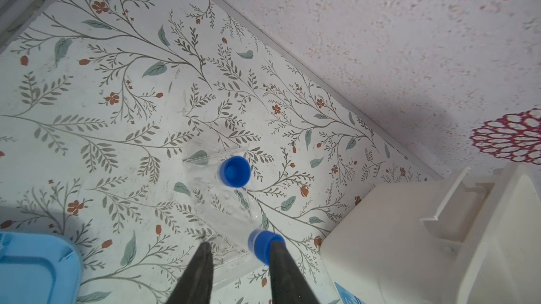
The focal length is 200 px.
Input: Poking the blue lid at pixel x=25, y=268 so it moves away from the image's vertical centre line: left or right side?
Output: right
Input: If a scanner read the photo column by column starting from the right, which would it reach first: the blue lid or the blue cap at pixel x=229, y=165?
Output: the blue cap
